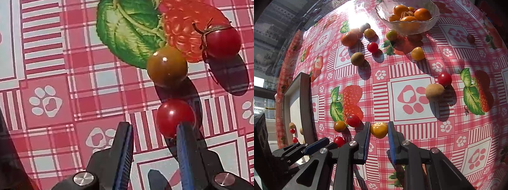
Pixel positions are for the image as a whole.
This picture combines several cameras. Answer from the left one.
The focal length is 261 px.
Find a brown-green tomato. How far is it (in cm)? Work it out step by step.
Pixel: (166, 66)
Endpoints: (151, 79), (183, 55)
Size in the image = √((183 − 151)² + (79 − 55)²) = 40 px
Actual size ≈ 2.2 cm
Distance = focal length × actual size ÷ size in the image = 261 × 2.2 ÷ 40 = 14.4 cm
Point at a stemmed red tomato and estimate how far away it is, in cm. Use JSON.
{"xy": [221, 41], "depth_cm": 14.4}
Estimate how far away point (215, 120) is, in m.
0.157
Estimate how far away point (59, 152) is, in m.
0.137
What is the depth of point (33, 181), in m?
0.132
